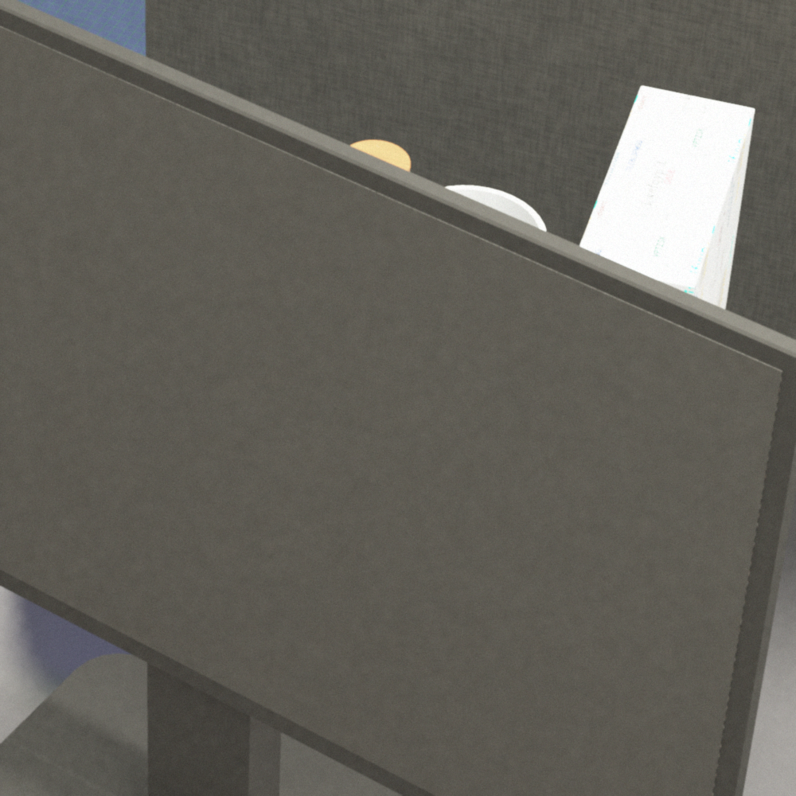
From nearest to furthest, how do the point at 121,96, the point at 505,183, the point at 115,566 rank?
the point at 121,96 < the point at 115,566 < the point at 505,183

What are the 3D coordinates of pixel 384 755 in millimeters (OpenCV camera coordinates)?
(-6, 149, 1372)

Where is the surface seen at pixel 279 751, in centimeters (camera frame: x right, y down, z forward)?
(-5.3, 15.8, 147.3)

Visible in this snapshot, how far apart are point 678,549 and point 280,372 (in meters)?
0.175

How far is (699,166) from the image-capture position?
1577mm

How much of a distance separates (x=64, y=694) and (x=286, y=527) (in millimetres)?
284

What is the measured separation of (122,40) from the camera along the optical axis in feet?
10.731

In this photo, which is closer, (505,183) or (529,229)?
(529,229)

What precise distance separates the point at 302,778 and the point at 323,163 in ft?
1.416

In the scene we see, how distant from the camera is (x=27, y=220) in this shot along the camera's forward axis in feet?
4.282

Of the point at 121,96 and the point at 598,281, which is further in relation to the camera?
the point at 121,96

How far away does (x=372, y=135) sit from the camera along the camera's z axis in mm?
2186

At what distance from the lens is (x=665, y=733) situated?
126.3 centimetres

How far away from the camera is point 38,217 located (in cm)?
130.0

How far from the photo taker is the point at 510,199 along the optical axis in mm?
1702

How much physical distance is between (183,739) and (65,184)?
0.302 m

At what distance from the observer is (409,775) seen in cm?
137.0

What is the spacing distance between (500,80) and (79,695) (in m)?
0.685

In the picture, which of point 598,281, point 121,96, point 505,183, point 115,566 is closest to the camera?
point 598,281

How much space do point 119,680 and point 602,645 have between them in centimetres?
38.6

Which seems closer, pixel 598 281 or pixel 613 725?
pixel 598 281

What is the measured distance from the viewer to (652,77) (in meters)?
2.074

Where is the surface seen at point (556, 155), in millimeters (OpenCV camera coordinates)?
(103, -157, 2141)
